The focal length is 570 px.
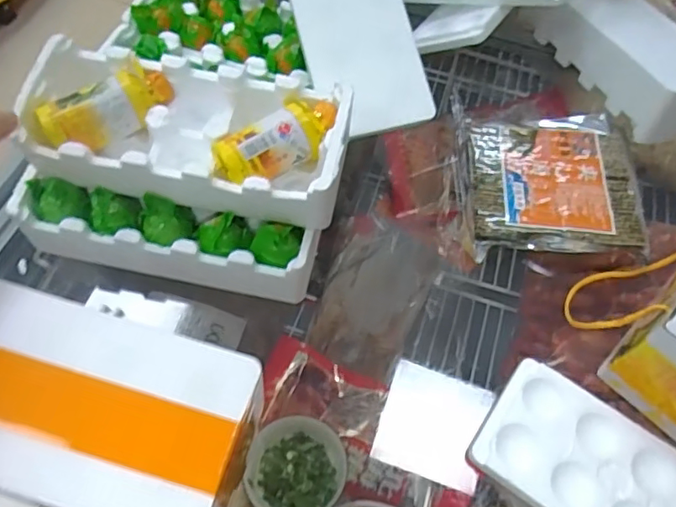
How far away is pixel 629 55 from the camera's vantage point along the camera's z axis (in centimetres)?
67.0

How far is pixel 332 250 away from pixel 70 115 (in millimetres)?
445

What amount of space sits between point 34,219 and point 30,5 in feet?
5.726

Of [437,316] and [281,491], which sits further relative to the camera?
[437,316]

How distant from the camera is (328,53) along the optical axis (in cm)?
61.6

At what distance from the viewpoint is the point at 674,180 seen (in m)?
0.929

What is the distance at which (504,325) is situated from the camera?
0.857 m

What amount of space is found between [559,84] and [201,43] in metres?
0.505

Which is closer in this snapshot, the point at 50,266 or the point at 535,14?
the point at 50,266

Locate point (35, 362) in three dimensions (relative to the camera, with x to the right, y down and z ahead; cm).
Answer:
(-20.3, 7.3, 38.6)

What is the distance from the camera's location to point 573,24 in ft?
2.396

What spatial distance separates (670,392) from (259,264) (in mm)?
386

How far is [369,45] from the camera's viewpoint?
617mm

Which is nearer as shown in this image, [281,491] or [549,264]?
[281,491]

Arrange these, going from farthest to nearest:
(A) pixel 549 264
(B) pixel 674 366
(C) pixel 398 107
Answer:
(A) pixel 549 264 → (C) pixel 398 107 → (B) pixel 674 366

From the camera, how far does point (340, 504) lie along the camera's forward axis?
0.659m

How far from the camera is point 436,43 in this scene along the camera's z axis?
28.02 inches

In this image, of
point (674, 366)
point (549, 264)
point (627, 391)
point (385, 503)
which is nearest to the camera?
point (674, 366)

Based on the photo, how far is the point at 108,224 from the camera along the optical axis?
22.03 inches

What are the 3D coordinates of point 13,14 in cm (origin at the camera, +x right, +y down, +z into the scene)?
(-106.4, -78.4, 188.5)

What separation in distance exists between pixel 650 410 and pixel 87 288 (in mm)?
597

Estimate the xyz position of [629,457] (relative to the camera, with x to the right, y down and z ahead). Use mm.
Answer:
(263, 184, 519)

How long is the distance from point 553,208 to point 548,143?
9.3cm
